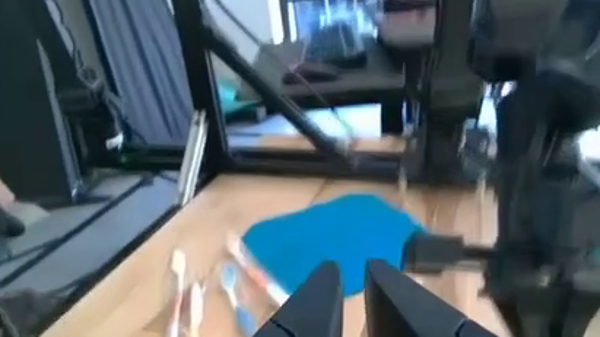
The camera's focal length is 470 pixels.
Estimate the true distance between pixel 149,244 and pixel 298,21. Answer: 3348 millimetres
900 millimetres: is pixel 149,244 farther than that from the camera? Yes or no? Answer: No
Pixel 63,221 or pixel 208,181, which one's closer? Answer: Pixel 208,181
